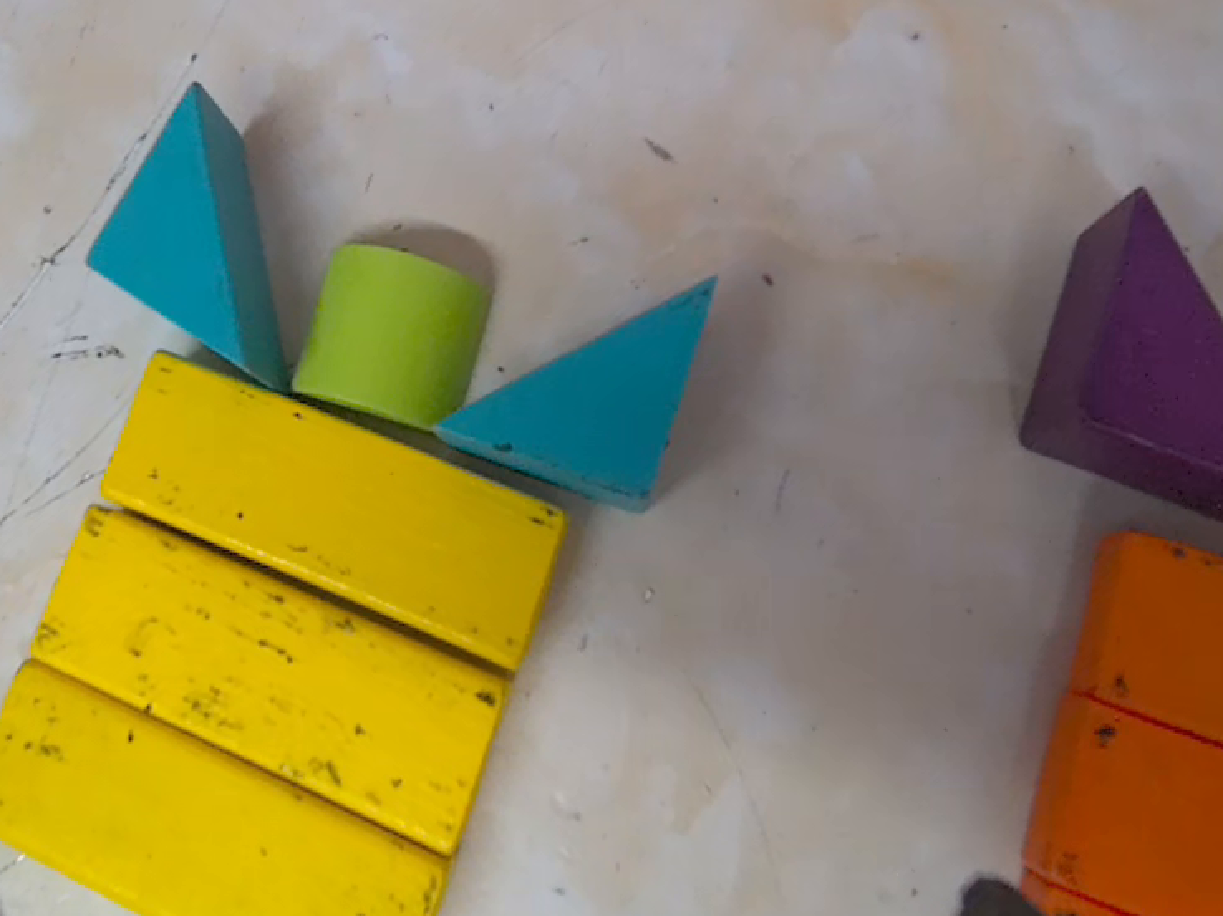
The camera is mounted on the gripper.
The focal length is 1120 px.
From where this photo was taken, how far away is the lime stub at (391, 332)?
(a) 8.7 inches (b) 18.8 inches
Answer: (a)
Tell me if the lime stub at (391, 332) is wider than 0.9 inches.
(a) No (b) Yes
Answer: (b)
